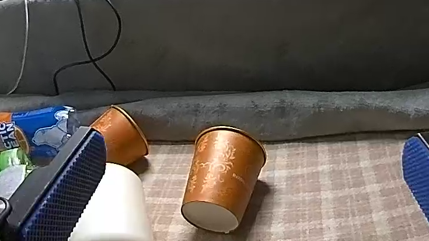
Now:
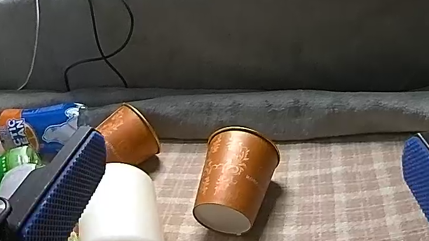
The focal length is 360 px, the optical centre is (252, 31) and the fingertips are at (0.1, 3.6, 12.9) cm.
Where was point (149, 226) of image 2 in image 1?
[139, 225]
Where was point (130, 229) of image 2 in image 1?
[120, 227]
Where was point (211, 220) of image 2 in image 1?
[199, 218]
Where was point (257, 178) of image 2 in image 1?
[243, 176]
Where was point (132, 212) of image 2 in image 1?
[122, 211]
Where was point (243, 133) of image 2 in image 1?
[229, 133]
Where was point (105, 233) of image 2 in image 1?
[94, 231]
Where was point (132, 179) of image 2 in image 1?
[122, 179]
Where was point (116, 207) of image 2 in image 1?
[106, 206]
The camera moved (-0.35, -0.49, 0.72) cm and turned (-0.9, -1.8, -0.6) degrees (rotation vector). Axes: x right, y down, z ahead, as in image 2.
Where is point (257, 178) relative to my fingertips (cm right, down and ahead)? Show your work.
Same point in image 1: (243, 176)
Lens distortion: too large to triangulate
Depth by eye ≈ 30.2 cm
Right of the camera ≈ 0.4 cm
Down from the camera ≈ 13.1 cm
Offset = (right, down, depth) - fingertips = (0.4, 13.1, 30.2) - (0.1, 3.6, 12.9) = (0.3, 9.5, 17.3) cm
Between the fingers? no
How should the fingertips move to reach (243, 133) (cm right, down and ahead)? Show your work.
Same point in image 1: (229, 133)
Lens distortion: small
With the camera's turn undone = (229, 133) rotated by (0.9, 1.8, 0.6) degrees = (239, 127)
Disparity in y = 127 - 133 = -6 px, too small to triangulate
Depth by eye ≈ 33.2 cm
Right of the camera ≈ -0.9 cm
Down from the camera ≈ 9.8 cm
Offset = (right, down, depth) - fingertips = (-0.9, 9.8, 33.2) - (0.1, 3.6, 12.9) = (-1.0, 6.2, 20.3) cm
Between the fingers? no
